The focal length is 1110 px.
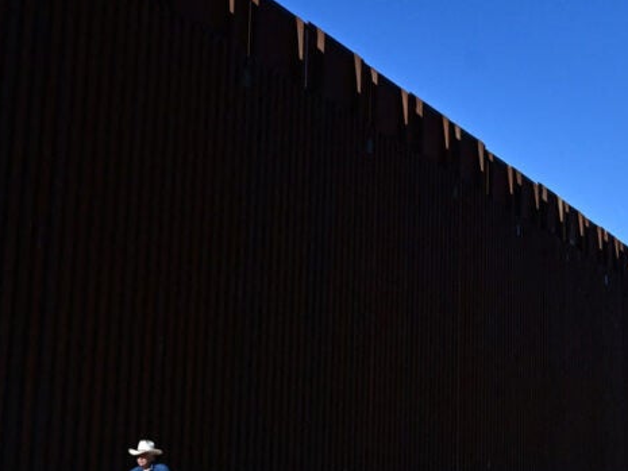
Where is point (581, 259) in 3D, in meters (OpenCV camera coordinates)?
(7.42, 0.68, 31.33)

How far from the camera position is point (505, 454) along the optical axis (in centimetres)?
2480

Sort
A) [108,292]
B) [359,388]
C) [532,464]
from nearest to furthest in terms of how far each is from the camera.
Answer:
1. [108,292]
2. [359,388]
3. [532,464]

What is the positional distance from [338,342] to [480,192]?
783cm

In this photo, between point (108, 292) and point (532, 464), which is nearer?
point (108, 292)

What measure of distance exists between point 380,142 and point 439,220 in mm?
2937

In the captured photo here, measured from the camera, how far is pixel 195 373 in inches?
571

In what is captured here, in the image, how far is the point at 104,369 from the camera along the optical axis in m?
12.9

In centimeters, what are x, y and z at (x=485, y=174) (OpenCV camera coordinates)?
(379, -134, 2492)

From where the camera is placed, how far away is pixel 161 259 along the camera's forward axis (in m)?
14.0

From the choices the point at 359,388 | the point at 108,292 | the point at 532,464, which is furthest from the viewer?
the point at 532,464

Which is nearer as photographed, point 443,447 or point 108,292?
point 108,292

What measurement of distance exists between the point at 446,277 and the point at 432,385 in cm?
233

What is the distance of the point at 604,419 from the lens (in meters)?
32.4

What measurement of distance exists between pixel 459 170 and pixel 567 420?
9.00 meters

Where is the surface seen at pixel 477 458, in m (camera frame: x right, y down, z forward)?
(3.41, 4.65, 23.34)

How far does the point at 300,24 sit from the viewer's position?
702 inches

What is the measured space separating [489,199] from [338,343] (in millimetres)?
8330

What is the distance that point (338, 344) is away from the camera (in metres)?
18.1

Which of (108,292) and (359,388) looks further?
(359,388)

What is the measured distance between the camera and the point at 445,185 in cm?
2285

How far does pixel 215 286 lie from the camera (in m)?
15.1

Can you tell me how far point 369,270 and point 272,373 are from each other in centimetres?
383
